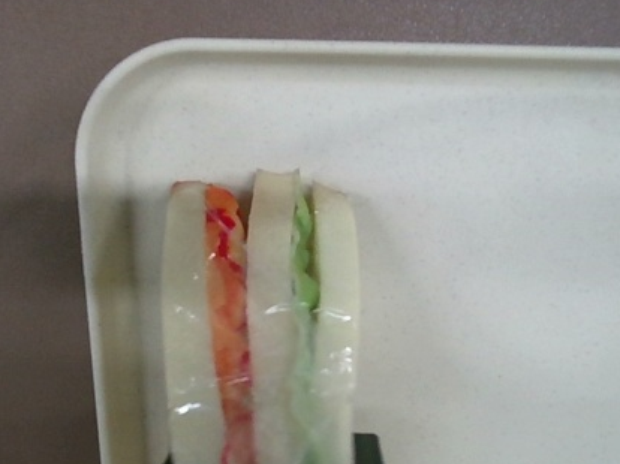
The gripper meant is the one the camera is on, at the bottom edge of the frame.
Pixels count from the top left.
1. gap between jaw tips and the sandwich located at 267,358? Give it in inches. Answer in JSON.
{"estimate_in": 2.0}
